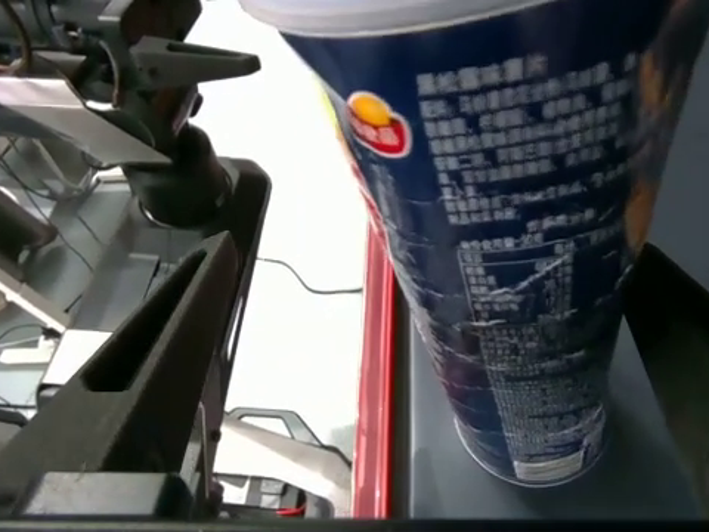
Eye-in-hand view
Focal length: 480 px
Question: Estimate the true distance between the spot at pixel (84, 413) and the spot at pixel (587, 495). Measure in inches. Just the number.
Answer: 7.4

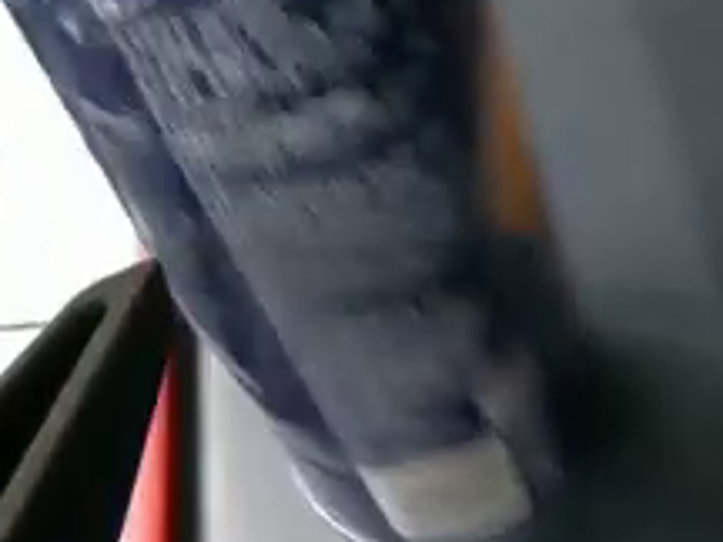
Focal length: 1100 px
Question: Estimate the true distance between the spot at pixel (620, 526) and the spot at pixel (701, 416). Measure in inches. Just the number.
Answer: 1.1

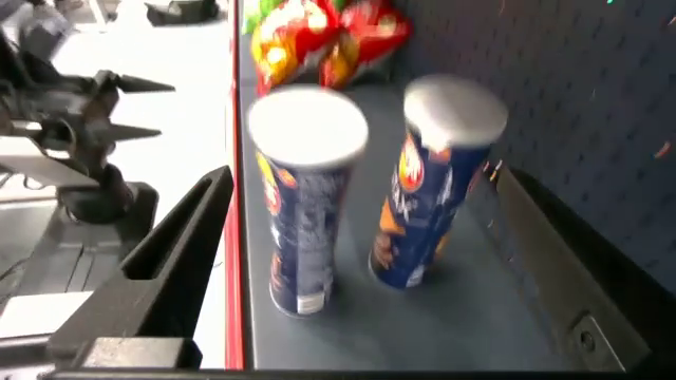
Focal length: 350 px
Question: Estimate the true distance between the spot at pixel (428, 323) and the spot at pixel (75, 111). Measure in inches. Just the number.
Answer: 17.2

